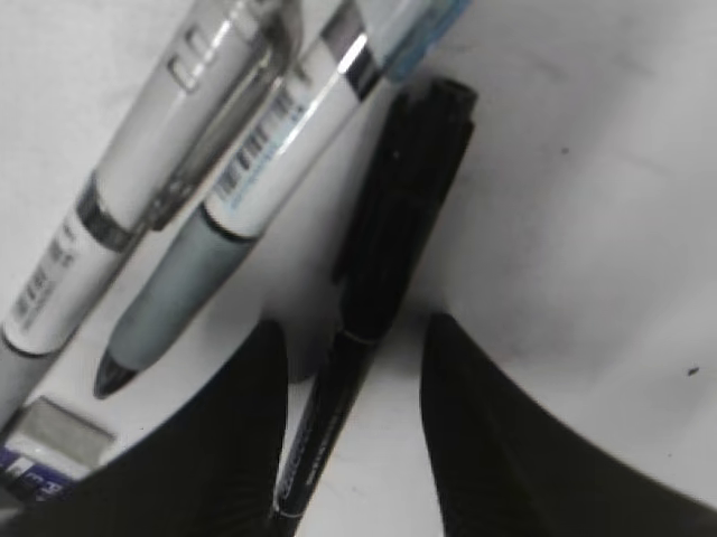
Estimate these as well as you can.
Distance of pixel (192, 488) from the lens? Close to 2.5 in.
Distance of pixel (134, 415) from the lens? Close to 5.2 in.
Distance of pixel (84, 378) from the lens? Close to 4.9 in.
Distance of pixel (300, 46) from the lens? Close to 3.4 in.
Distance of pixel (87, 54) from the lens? Close to 3.4 in.
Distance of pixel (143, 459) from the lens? Close to 2.8 in.
